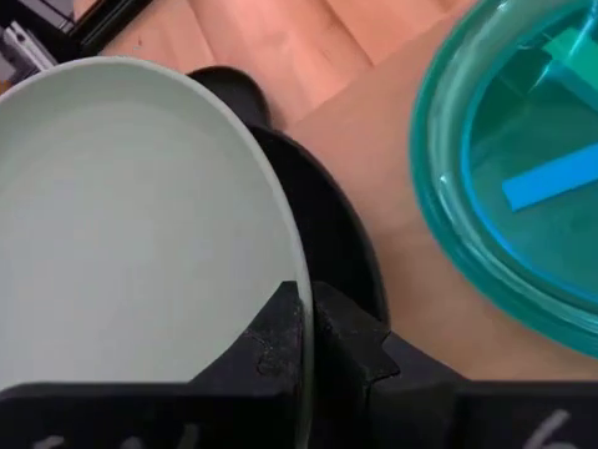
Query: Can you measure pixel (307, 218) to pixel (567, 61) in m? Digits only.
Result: 0.114
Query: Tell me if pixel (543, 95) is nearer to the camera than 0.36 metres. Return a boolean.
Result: True
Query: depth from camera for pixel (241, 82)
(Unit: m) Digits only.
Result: 0.414
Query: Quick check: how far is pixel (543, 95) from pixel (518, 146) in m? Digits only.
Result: 0.022
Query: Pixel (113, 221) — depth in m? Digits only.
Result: 0.151
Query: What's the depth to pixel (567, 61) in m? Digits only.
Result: 0.159
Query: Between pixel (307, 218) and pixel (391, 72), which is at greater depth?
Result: pixel (391, 72)
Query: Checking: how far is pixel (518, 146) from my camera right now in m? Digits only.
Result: 0.160
